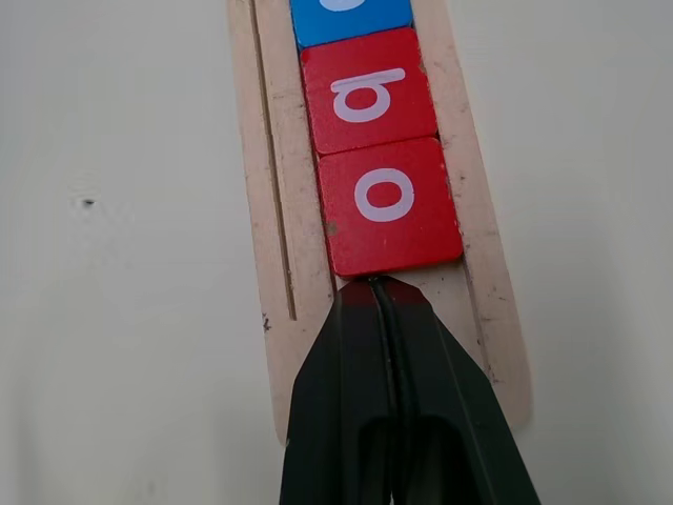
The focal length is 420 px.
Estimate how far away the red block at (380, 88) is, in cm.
10.4
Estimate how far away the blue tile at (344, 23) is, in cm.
10.9
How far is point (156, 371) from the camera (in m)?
0.11
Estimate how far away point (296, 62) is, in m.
0.11
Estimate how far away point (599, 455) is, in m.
0.10
